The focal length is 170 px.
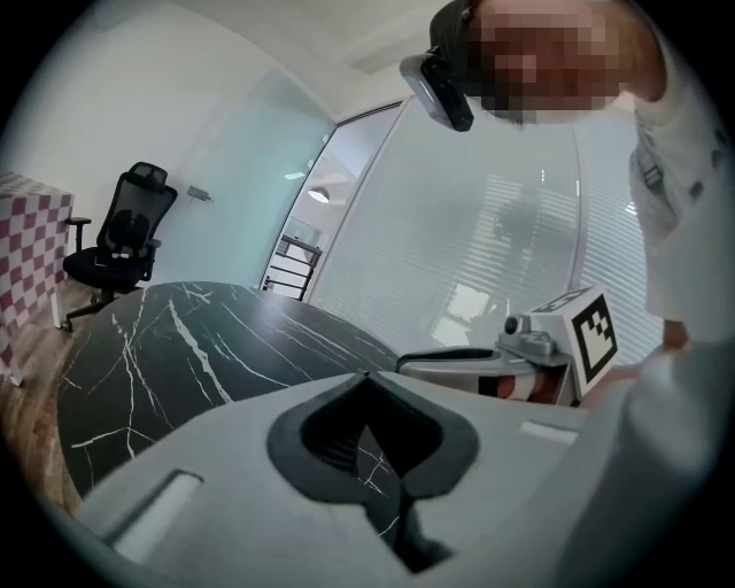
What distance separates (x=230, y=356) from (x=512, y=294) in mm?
786

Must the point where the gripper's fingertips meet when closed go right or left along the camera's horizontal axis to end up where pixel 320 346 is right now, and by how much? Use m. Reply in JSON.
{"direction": "left", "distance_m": 0.134}

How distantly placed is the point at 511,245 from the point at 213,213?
1981 mm

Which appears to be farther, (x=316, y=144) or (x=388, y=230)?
(x=316, y=144)

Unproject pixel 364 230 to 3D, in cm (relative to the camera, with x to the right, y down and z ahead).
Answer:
(-1.5, -32.9, 90.9)

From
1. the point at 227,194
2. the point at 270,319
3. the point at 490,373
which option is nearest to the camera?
the point at 490,373

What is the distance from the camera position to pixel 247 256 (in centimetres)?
149.4

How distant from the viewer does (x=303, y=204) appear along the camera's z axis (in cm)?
279.5

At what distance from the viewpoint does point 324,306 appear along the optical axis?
0.97 m

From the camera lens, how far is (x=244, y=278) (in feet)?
5.07

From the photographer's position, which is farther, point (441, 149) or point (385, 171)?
point (385, 171)

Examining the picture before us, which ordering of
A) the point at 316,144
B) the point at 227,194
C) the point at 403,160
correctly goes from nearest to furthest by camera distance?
the point at 403,160
the point at 227,194
the point at 316,144

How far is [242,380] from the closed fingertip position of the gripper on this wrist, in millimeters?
254

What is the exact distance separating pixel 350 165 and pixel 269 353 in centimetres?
247.4

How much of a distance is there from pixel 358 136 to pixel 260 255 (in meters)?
1.66

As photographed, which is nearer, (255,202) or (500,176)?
(500,176)

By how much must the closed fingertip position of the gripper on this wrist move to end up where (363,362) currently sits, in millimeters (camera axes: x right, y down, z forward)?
(-19, 148, 360)

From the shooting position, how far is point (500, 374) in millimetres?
105

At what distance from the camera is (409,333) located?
67.9cm

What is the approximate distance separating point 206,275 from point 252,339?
153.1 cm

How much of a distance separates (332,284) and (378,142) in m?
1.01

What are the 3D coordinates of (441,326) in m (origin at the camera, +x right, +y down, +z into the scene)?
(0.278, 0.134, 0.615)

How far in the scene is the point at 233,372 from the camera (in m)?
0.23

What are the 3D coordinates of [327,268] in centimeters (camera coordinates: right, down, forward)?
(-23.4, -13.6, 101.0)

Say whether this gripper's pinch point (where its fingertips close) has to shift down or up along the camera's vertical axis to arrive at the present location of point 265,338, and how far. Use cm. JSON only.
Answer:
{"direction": "down", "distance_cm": 5.7}

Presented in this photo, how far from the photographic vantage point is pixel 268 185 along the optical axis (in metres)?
1.36

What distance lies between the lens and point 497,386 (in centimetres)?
10.5
